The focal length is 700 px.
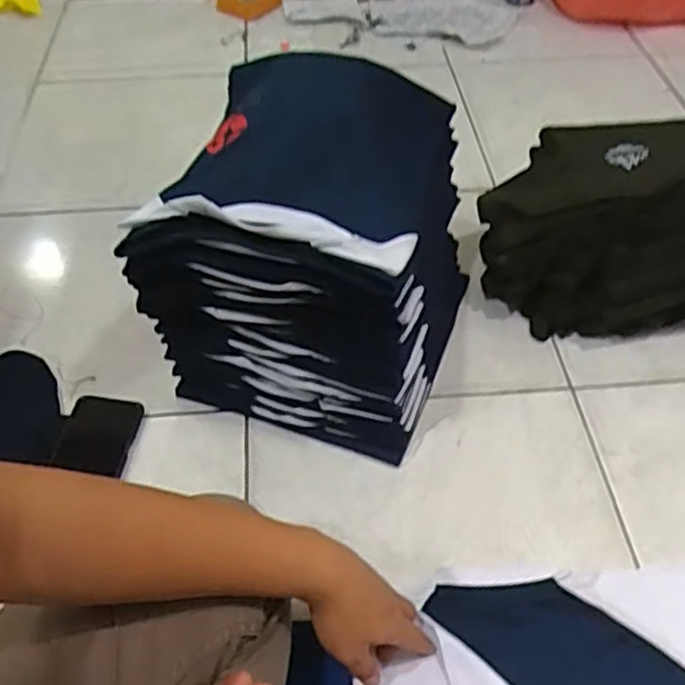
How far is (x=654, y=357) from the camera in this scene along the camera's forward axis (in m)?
0.93

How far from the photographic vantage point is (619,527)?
0.76 meters

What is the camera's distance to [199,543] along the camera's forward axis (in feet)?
1.60

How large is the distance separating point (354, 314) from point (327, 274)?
0.207 ft

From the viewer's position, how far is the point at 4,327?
3.423 ft

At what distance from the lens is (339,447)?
0.84 metres

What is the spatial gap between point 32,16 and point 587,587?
72.82 inches

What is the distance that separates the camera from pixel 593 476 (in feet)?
2.62

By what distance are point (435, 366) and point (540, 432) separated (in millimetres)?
152

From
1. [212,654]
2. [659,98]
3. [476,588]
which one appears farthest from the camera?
[659,98]

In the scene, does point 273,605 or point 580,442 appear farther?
point 580,442

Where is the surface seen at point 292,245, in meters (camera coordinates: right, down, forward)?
(-0.046, -0.089, 0.644)

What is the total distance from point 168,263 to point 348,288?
0.617ft

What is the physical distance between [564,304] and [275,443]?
1.386 feet

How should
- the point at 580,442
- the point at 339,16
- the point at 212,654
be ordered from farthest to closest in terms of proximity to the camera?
the point at 339,16, the point at 580,442, the point at 212,654

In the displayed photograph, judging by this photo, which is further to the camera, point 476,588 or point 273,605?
point 476,588

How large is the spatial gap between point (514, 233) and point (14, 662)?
2.452ft

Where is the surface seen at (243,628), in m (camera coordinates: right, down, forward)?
(-0.076, 0.221, 0.542)

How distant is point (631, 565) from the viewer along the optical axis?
0.73m

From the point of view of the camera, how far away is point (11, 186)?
4.189ft

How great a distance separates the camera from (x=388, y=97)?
2.659 feet

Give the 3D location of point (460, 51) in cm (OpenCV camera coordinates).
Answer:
(26.1, -64.2, 155.1)

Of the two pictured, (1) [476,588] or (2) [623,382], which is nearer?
(1) [476,588]
